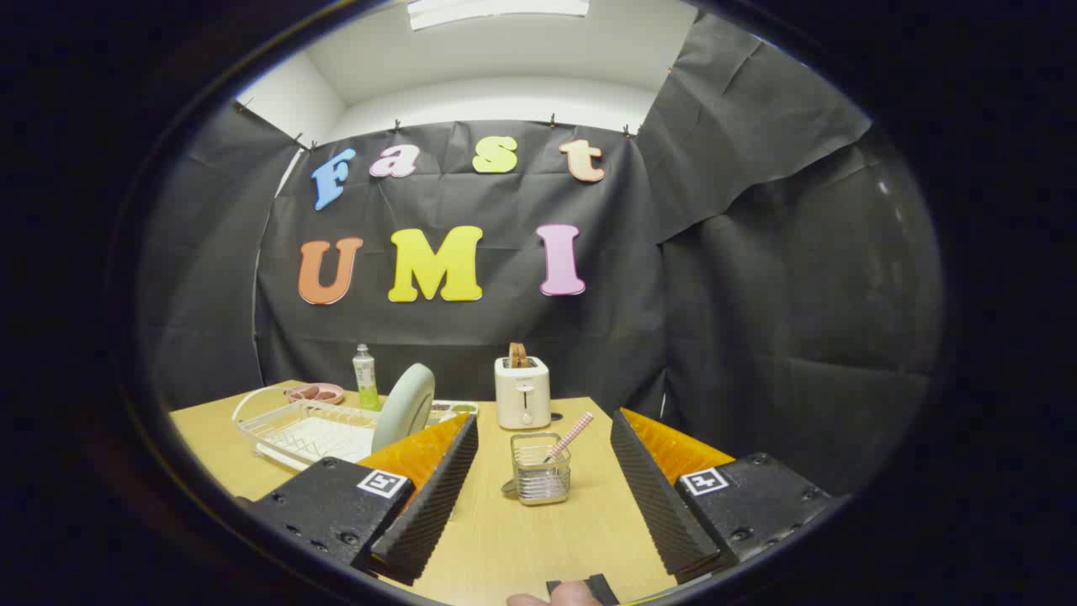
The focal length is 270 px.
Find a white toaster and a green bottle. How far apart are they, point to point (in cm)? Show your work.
White toaster: at (522, 392), depth ≈ 56.4 cm
Green bottle: at (365, 378), depth ≈ 58.5 cm
Difference in the image plane ≈ 43.1 cm
Depth difference = 58.5 - 56.4 = 2.1 cm
Distance = √(difference in the image plane² + depth difference²) = √(43.1² + 2.1²) = 43.2 cm
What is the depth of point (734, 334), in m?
0.613
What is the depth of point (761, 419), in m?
0.455
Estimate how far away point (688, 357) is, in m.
0.853
